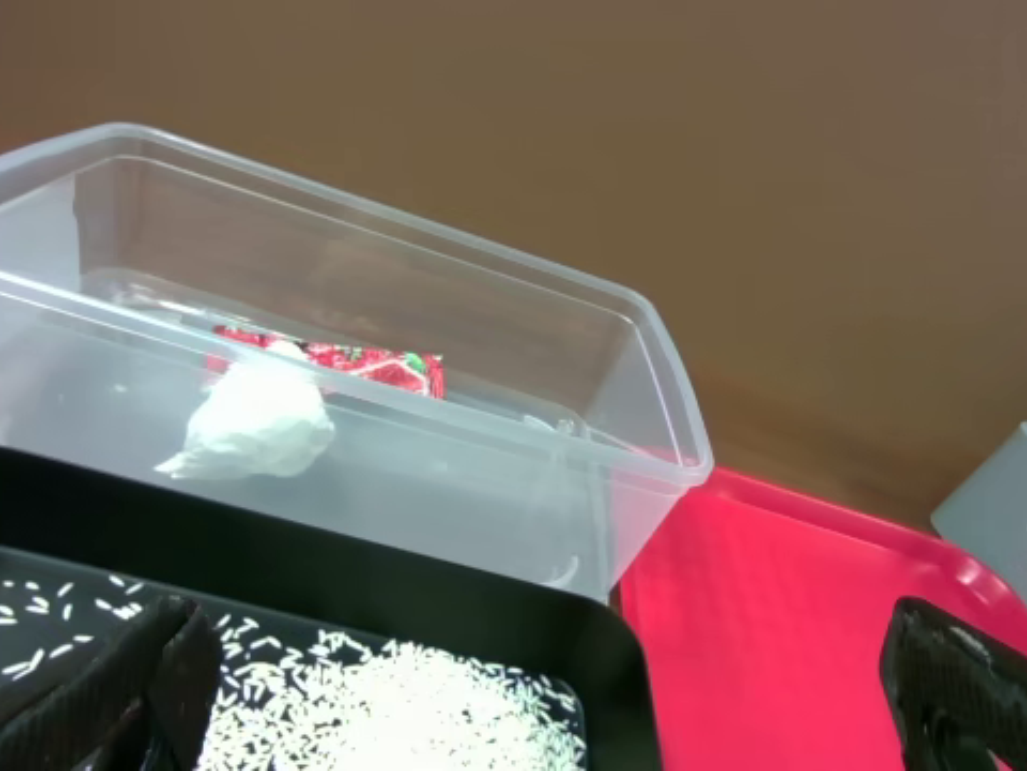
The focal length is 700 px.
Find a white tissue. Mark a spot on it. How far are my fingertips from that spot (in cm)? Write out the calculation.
Where the fingertips would meet: pixel (545, 633), depth ≈ 9.5 cm
White tissue: pixel (262, 429), depth ≈ 25.7 cm
Forward = object depth - fingertip depth = 25.7 - 9.5 = 16.2 cm
Right of the fingertips ≈ -10.7 cm
Down from the fingertips ≈ -1.8 cm
Total distance = √(forward² + right² + down²) = √(16.2² + (-10.7)² + (-1.8)²) = 19.5 cm
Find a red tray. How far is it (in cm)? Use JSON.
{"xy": [771, 575], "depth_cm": 41.1}
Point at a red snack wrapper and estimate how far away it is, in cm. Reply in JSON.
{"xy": [418, 373], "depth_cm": 42.3}
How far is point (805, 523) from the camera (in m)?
0.47
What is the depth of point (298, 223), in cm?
39.2
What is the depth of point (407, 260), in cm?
40.4
